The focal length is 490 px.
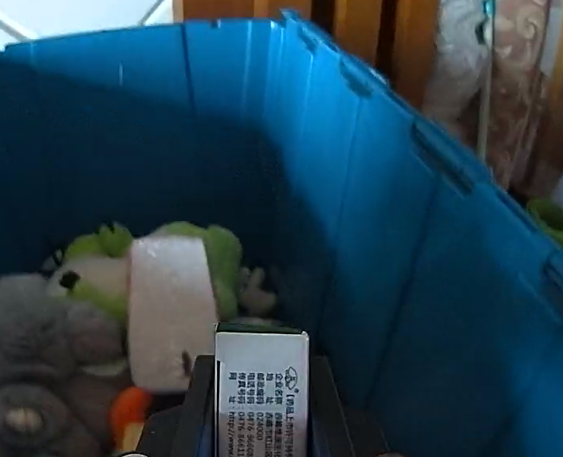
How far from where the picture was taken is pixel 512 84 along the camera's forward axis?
977 millimetres

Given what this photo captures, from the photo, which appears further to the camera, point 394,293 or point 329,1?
point 329,1

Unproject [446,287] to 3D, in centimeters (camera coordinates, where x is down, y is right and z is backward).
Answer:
(2.8, 8.0, -22.9)

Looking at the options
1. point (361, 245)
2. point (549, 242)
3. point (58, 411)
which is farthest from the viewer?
point (361, 245)

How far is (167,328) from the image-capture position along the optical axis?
0.881 feet

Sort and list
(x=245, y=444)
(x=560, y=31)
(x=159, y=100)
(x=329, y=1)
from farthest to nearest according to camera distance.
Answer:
(x=560, y=31)
(x=329, y=1)
(x=159, y=100)
(x=245, y=444)

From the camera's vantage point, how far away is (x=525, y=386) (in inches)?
6.82

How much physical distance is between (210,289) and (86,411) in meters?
0.114

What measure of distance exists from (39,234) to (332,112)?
1.256 feet

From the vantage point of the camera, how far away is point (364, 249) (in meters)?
0.318

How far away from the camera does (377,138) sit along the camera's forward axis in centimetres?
29.6

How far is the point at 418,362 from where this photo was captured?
252 millimetres

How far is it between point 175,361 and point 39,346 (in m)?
0.091

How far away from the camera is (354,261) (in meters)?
0.333

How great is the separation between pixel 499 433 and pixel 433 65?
2.870 feet

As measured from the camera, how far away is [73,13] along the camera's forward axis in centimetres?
68.9

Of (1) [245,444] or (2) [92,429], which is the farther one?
(2) [92,429]

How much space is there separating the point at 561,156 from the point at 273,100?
1.093 m

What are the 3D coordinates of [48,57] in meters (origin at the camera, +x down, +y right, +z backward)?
(-0.180, -0.240, -0.449)

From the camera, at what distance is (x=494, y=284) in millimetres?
195

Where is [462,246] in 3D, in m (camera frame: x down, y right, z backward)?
(0.008, 0.084, -0.218)

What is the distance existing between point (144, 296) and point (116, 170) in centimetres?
29.7

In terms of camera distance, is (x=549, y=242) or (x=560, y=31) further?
(x=560, y=31)
